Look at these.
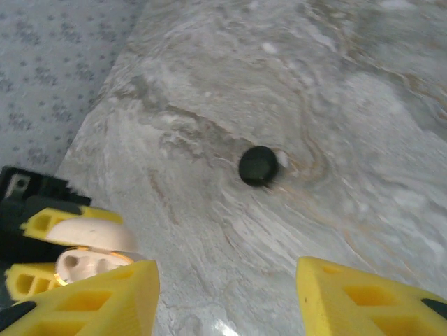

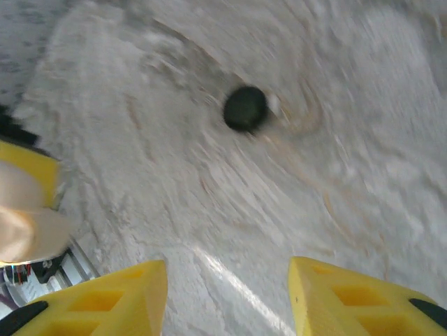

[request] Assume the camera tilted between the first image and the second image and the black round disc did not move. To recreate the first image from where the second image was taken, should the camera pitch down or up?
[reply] up
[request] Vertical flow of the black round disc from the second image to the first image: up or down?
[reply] down
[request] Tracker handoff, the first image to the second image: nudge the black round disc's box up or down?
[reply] up
